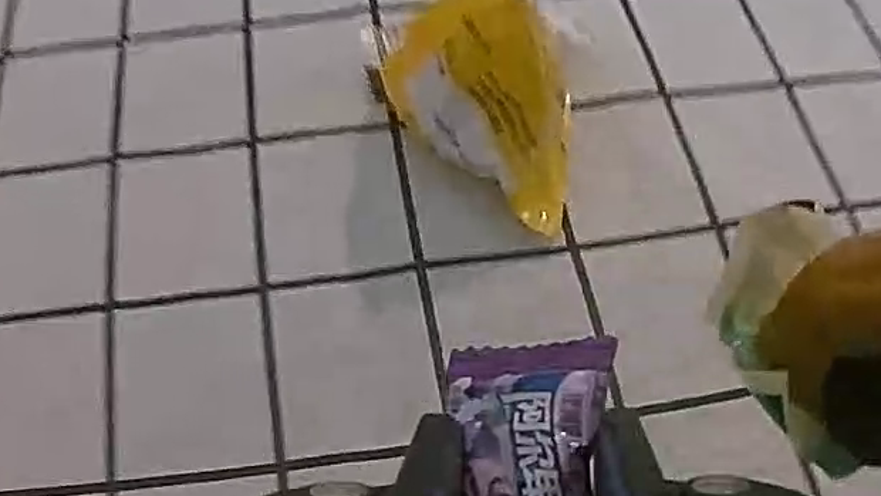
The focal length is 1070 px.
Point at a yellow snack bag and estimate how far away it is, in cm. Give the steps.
Location: (496, 93)
Opposite edges: (422, 7), (566, 195)
Apparent span = √((566 - 422)² + (195 - 7)²) = 237 px
Physical span ≈ 5.9 cm
Distance from the camera = focal length × physical span / apparent span = 1070 × 5.9 / 237 = 26.6 cm
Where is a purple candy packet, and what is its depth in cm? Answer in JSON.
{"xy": [525, 462], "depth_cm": 13.9}
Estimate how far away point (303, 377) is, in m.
0.235
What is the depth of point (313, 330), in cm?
24.3
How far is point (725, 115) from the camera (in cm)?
29.8
